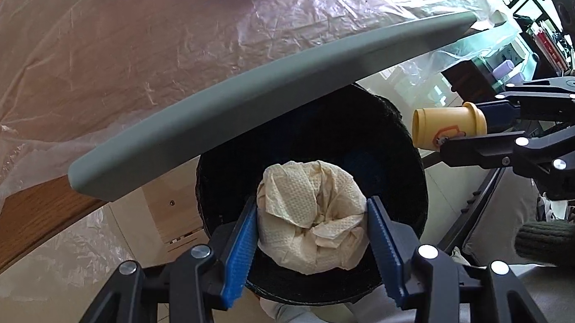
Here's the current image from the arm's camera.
Is the cream paper napkin at (311,206) narrow enough to fit between the fingers when they open to 20 millimetres?
1) Yes
2) No
Answer: 2
which way does the black round bin at (378,152) move in the image to get to the cream paper napkin at (311,206), up or down?
1) down
2) up
Answer: 1
quick depth q: does the cream paper napkin at (311,206) need to go farther from the cam or closer to the cam to get to the black round bin at (378,152)?
1) farther
2) closer
Answer: 1
Which way does the black round bin at (378,152) need to move, left or right, to be horizontally centred in the photo?
1) right
2) left
Answer: 2
